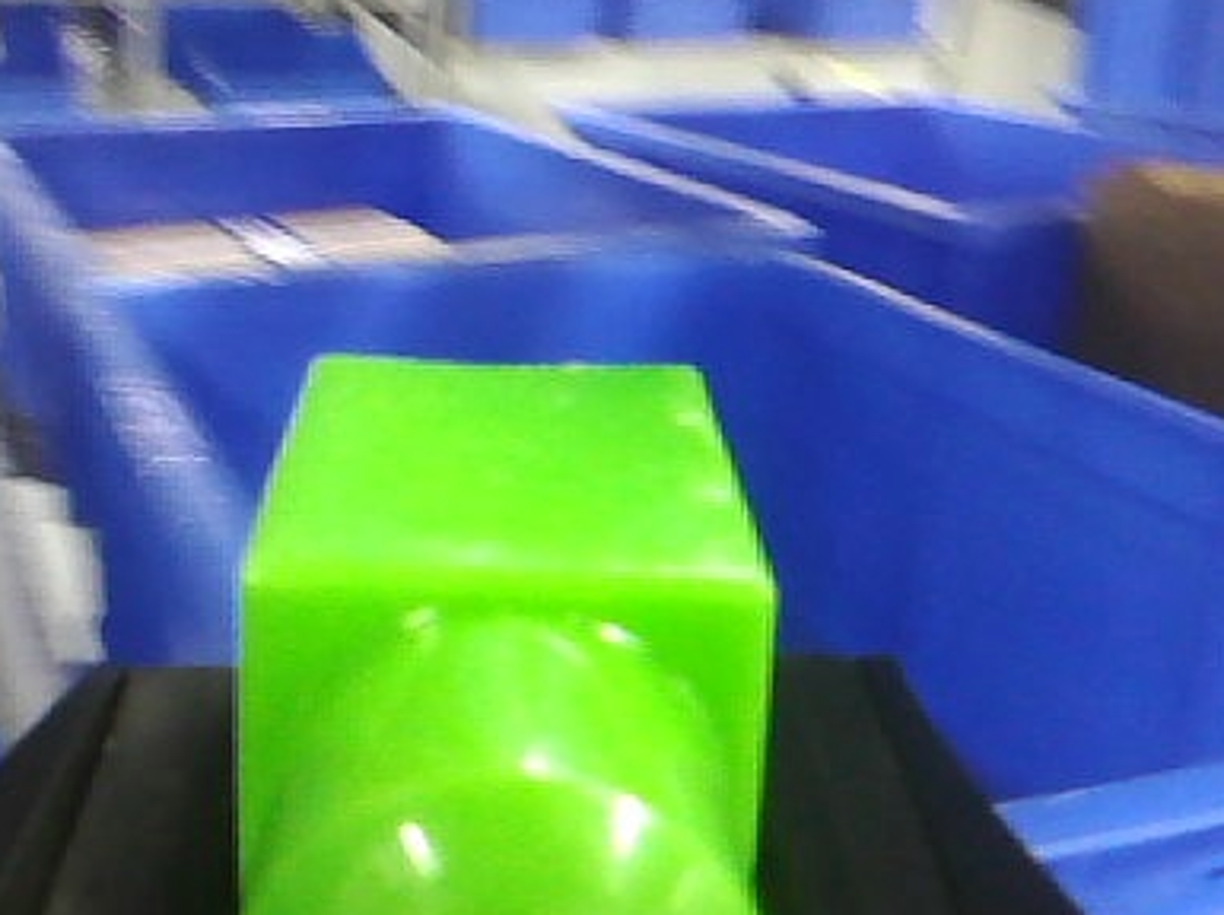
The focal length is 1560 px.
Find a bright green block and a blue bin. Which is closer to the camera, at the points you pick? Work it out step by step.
Bright green block: pixel (510, 592), depth ≈ 9.2 cm
Blue bin: pixel (948, 236), depth ≈ 78.9 cm
Comparison: 9.2 < 78.9
Answer: bright green block
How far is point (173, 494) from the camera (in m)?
0.406
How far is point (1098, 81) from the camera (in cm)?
116.7
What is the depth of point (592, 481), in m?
0.104
